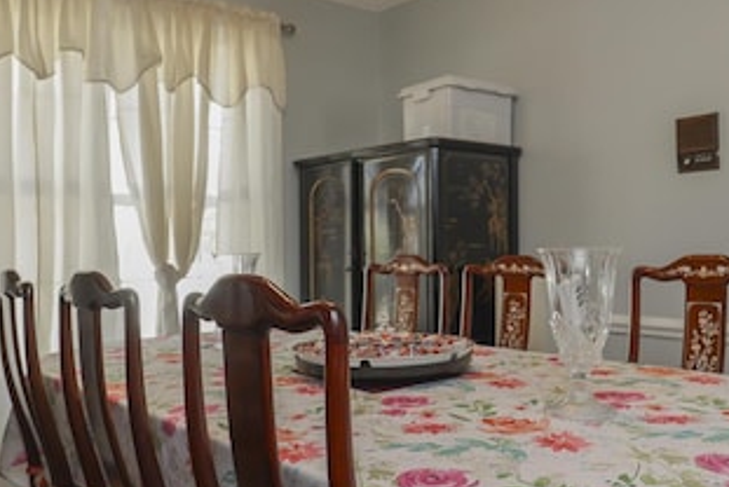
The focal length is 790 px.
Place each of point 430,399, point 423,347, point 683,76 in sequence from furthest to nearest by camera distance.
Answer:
point 683,76 → point 423,347 → point 430,399

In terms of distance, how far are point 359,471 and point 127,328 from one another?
1.48ft

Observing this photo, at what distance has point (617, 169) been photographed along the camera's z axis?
3171mm

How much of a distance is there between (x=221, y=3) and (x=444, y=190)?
52.4 inches

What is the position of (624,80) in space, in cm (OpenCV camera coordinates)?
(103, -63, 316)

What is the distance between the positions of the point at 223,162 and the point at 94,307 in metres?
2.40

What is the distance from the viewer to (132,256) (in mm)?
3486

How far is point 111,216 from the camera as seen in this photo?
3.37 metres

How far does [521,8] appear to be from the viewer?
3.61 metres

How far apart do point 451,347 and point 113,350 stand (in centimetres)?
105

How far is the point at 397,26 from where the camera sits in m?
4.31

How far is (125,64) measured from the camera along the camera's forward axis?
3.44 meters

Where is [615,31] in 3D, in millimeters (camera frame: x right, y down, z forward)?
(1001, -829, 3215)

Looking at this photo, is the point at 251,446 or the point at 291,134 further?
the point at 291,134

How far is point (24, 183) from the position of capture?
3.20 metres

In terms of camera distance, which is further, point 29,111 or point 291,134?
point 291,134

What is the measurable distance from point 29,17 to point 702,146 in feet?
8.36

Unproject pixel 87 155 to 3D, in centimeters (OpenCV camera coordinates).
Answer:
(-110, -34, 336)

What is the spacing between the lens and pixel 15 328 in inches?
77.9

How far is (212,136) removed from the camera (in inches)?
147

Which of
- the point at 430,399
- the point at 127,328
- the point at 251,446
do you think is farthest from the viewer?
the point at 430,399

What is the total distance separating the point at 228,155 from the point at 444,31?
122 centimetres

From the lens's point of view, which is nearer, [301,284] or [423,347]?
[423,347]
